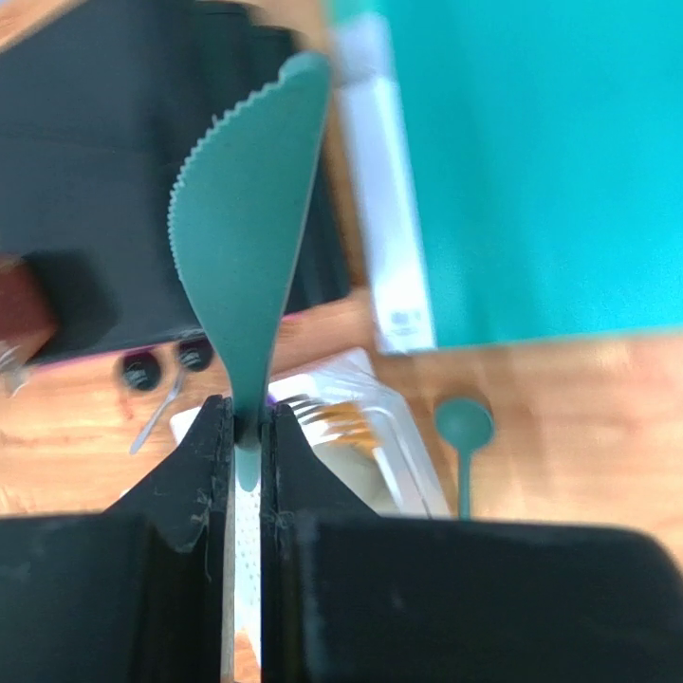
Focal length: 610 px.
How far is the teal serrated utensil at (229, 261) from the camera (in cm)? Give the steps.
True size ≈ 2.0 cm
Endpoints: (172, 251), (292, 274)
Size in pixels = sqrt((292 - 172)^2 + (274 - 251)^2) = 122 px
Depth = focal length * true size / size in pixels = 610 * 2.0 / 122 = 10.0 cm
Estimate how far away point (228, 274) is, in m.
0.10
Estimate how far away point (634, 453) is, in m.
0.39
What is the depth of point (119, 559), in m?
0.04
